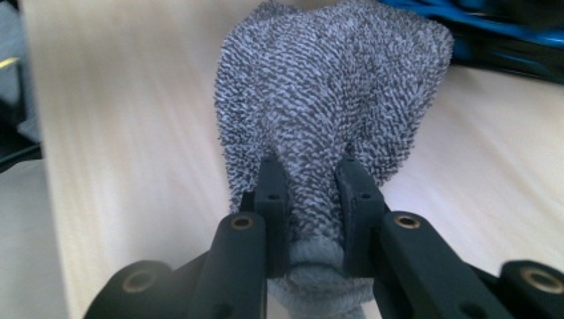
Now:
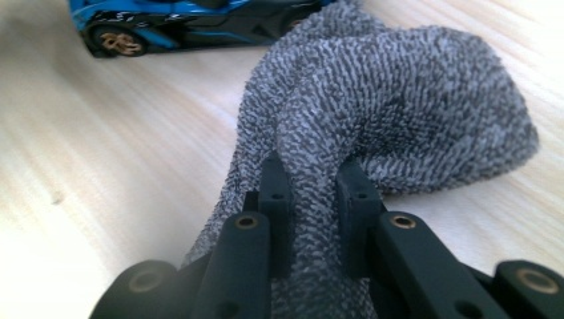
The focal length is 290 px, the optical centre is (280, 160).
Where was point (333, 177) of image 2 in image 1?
moved
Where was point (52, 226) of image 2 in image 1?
hidden
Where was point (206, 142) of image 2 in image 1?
[463, 146]
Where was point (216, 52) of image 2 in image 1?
[482, 72]
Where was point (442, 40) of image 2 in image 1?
moved
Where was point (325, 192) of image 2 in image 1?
moved
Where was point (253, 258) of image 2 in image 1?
on the gripper
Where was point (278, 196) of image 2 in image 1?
on the gripper
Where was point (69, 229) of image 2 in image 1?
hidden
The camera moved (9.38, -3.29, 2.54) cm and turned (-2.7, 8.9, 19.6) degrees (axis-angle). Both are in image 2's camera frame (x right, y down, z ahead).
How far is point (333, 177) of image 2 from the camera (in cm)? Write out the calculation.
In image 1: it moved, so can't triangulate
Depth ≈ 8.1 cm
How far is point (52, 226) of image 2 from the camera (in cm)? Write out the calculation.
In image 1: hidden, so can't triangulate
Depth ≈ 12.8 cm
